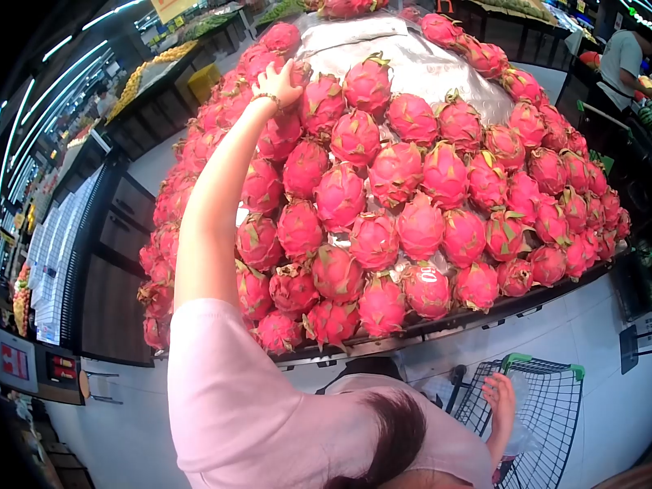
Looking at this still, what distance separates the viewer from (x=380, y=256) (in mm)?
420

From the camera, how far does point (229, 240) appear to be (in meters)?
0.274

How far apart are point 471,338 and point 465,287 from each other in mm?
890

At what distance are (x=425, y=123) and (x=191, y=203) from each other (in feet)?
1.295

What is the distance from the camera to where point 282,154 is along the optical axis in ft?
1.514

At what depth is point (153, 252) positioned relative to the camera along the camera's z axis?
0.628 meters

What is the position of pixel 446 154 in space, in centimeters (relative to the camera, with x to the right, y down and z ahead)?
(20.7, -16.2, 38.4)

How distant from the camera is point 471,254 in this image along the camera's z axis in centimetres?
40.7

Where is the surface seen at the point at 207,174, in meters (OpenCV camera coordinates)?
(-0.146, -0.084, 0.273)

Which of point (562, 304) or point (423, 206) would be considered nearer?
point (423, 206)

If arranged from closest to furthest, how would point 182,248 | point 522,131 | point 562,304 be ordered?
point 182,248 → point 522,131 → point 562,304

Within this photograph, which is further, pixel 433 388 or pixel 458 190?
pixel 433 388

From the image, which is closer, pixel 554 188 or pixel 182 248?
pixel 182 248

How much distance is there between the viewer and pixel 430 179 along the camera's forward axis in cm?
40.6

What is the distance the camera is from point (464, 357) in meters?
1.087

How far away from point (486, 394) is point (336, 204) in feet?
1.651

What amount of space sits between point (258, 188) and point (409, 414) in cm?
42.1

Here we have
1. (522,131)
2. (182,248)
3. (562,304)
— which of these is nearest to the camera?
(182,248)

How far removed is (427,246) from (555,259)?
302 mm

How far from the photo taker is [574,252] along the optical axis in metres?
0.343

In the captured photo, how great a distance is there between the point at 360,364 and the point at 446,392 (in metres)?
0.789

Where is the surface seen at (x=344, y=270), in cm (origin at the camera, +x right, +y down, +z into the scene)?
(3.3, 4.6, 44.1)

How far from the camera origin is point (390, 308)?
0.420 meters
